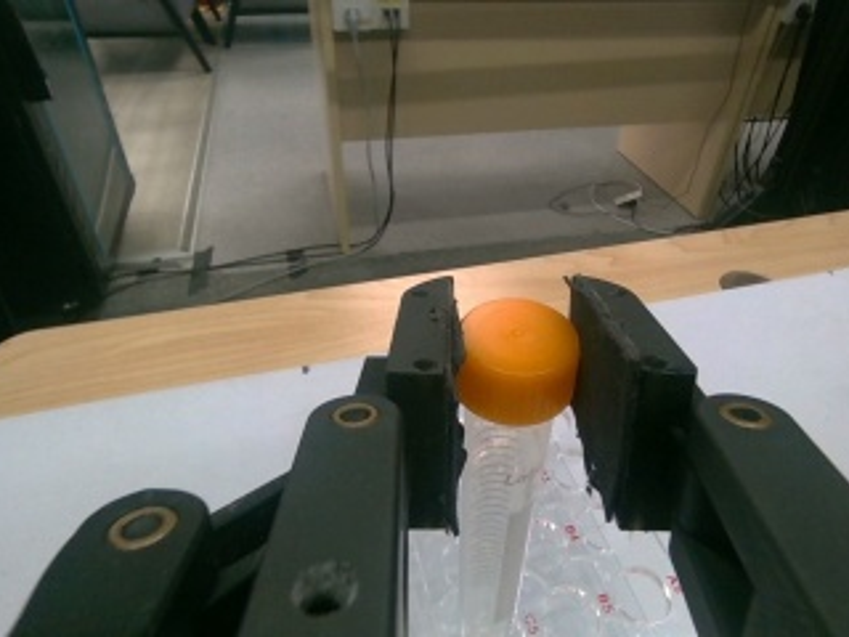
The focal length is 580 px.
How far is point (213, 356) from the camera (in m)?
0.375
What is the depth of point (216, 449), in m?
0.295
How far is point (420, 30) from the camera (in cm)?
131.2
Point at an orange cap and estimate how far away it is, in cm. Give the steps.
Location: (521, 338)
Edge pixels: (465, 357), (575, 367)
Span in the image = sqrt((575 - 465)^2 + (367 - 357)^2) = 110 px
True span: about 1.8 cm
Distance = focal length * true span / span in the image = 580 * 1.8 / 110 = 9.5 cm
